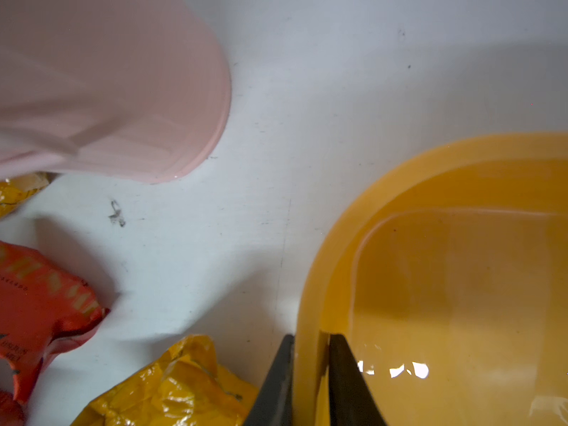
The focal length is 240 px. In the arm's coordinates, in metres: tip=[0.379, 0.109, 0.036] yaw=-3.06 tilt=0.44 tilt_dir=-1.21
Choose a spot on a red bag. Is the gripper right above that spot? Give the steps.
Red bag: at (36, 312)
Spot straight below the gripper: (309, 348)
Offset right in the picture ≈ -0.136 m
Offset up in the picture ≈ 0.002 m
Picture right, in the arm's axes = (cos(yaw), sin(yaw)) = (cos(-3.06), sin(-3.06)) = (-0.997, -0.082)
Picture up, in the arm's axes = (-sin(yaw), cos(yaw)) = (0.082, -0.997)
Move = offset right * picture right + offset up * picture up = -0.136 * (-0.997, -0.082) + 0.002 * (0.082, -0.997) = (0.136, 0.009) m
New position = tip + move = (0.379, 0.109) + (0.136, 0.009) = (0.515, 0.118) m
Distance to move = sqrt(0.136^2 + 0.009^2) = 0.136 m
Lined up (within 0.02 m)? 0.136 >= 0.02, so no
